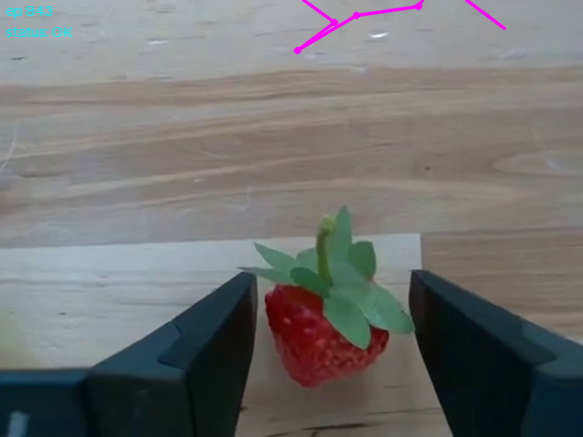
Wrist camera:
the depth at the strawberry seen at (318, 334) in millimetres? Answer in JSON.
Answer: {"result_mm": 95}
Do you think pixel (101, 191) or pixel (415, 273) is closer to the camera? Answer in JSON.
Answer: {"result": "pixel (415, 273)"}
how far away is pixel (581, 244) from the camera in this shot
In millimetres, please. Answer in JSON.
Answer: {"result_mm": 116}
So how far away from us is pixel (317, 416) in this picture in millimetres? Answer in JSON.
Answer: {"result_mm": 118}
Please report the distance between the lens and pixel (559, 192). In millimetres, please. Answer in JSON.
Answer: {"result_mm": 118}
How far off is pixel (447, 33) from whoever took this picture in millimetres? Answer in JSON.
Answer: {"result_mm": 125}
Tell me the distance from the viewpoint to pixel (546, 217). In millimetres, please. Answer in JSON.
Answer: {"result_mm": 117}
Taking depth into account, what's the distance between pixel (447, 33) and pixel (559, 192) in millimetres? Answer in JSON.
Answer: {"result_mm": 61}
